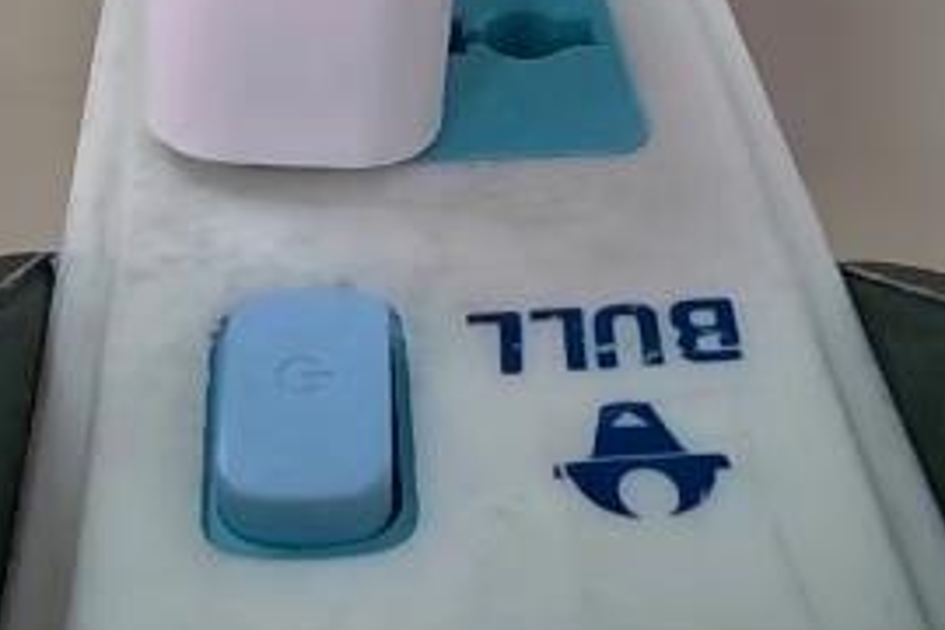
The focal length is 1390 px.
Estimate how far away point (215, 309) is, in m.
0.092
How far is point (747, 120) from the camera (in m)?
0.108
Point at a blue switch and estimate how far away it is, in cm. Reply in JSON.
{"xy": [306, 365], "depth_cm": 8.4}
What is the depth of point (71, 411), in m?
0.086
